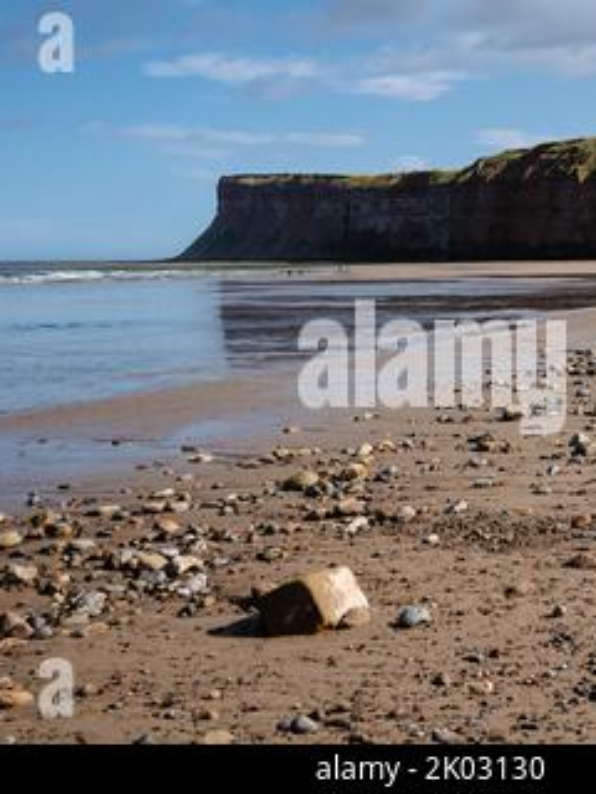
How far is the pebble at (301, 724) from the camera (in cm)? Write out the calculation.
Endpoints: (279, 726), (320, 726)
Real size: about 21.2 cm
Size in pixels = 320 - 279 = 41 px
Focal length: about 1160 px
Depth = focal length * real size / size in pixels = 1160 * 21.2 / 41 = 599.8 cm
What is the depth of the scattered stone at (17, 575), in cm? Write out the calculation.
Endpoints: (0, 571), (38, 576)
Real size: about 30.2 cm
Size in pixels = sqrt((38 - 0)^2 + (576 - 571)^2) = 38 px
Depth = focal length * real size / size in pixels = 1160 * 30.2 / 38 = 921.9 cm
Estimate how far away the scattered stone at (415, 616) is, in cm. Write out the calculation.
Endpoints: (395, 621), (431, 618)
Real size: about 24.4 cm
Size in pixels = sqrt((431 - 395)^2 + (621 - 618)^2) = 36 px
Depth = focal length * real size / size in pixels = 1160 * 24.4 / 36 = 786.2 cm
